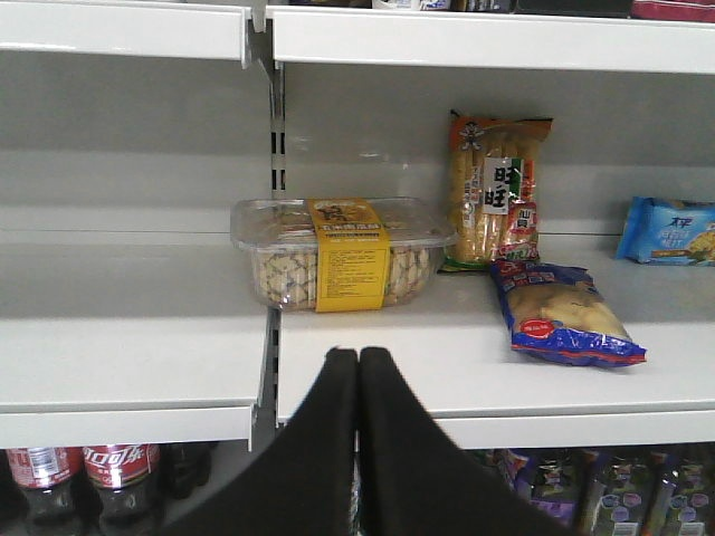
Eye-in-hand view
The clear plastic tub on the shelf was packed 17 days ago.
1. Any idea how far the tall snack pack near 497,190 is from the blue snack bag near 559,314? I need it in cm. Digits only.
20.6
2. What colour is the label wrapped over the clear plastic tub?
Yellow
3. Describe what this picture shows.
A dark gripper points towards a white store-style shelf holding a few packaged snacks, with bottles on the level below.
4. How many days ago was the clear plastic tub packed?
17 days ago
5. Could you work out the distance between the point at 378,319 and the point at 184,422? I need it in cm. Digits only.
22.1
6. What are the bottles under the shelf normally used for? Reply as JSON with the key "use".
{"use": "holding drinks"}
